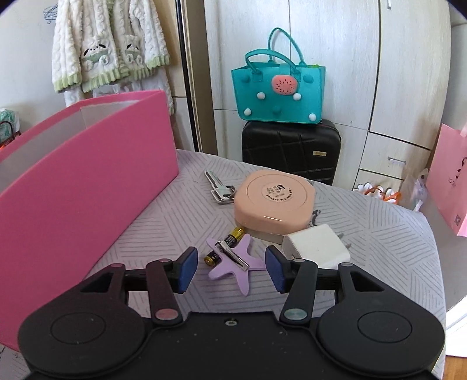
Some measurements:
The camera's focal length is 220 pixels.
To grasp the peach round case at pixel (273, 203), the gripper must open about 7.1 centimeters.
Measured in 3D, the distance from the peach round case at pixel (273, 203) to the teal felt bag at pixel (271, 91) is 61.4 centimeters.
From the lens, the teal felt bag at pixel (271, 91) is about 66.4 centimeters away.
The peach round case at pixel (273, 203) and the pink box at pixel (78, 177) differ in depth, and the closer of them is the pink box.
